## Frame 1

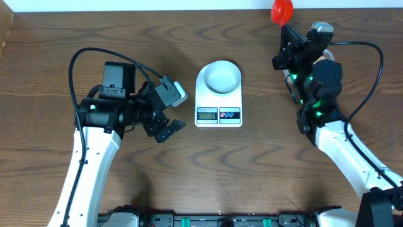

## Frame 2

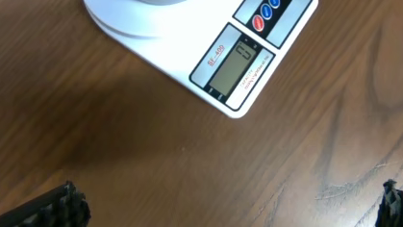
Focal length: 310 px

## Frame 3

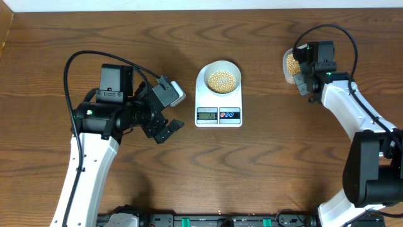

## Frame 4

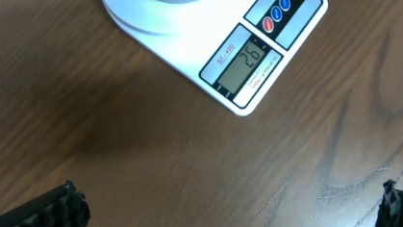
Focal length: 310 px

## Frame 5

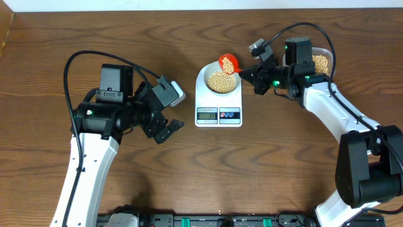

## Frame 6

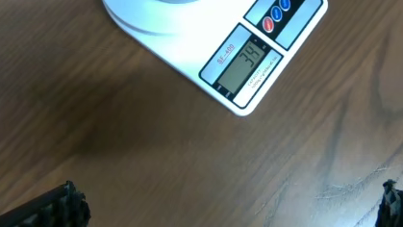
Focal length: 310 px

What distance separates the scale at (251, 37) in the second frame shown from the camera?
approximately 291 mm
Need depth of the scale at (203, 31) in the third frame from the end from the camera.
approximately 298 mm
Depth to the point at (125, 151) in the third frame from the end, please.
approximately 315 mm
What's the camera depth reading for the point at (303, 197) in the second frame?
approximately 284 mm
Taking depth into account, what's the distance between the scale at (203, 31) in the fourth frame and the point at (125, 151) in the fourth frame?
approximately 138 mm
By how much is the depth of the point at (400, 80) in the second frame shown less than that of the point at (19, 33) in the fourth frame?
55 mm
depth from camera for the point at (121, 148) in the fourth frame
approximately 315 mm
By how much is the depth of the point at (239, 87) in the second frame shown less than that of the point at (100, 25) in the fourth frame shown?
50 mm
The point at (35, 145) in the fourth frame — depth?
approximately 325 mm
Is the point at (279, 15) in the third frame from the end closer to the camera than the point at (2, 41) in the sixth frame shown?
yes
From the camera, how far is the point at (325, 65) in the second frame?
approximately 299 mm
